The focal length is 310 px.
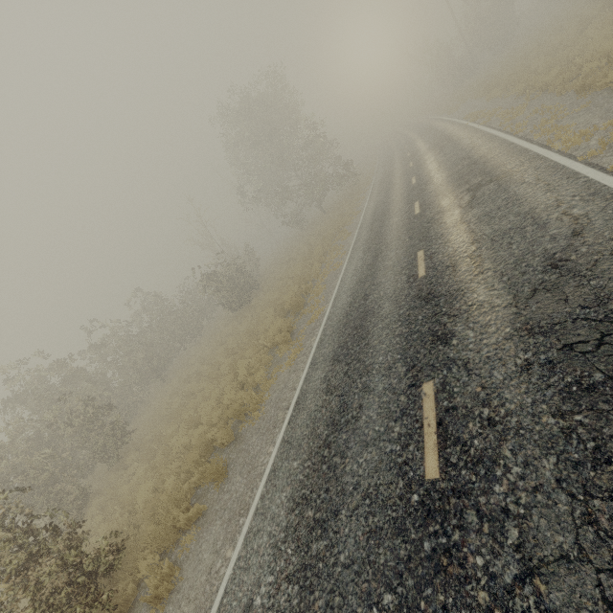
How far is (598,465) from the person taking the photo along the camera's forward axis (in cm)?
269

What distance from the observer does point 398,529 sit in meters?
3.44

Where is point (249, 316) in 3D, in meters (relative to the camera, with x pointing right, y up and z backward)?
(-3.84, -0.68, -20.67)

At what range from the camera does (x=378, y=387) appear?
5.53 m

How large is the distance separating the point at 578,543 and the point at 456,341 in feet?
9.59

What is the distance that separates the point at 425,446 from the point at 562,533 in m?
1.56

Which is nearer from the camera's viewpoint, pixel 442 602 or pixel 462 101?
pixel 442 602

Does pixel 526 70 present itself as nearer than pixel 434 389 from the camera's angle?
No

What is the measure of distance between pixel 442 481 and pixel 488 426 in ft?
2.71

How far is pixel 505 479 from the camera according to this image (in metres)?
3.09

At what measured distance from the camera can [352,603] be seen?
3209 mm

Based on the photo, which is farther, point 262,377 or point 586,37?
point 586,37

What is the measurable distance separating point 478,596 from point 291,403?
17.5ft

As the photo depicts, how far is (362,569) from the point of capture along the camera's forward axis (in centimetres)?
340

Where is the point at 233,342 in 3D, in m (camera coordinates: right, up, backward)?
(-4.08, -2.00, -17.06)

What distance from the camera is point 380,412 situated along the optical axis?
502cm

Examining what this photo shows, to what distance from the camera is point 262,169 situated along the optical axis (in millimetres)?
30016

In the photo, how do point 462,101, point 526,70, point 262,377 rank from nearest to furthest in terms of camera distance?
point 262,377 → point 526,70 → point 462,101

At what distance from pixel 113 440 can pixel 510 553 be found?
16948 mm

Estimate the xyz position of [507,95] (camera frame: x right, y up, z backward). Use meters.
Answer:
(10.79, 11.36, -16.48)

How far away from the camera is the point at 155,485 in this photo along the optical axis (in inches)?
364

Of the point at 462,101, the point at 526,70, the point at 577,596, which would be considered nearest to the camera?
the point at 577,596
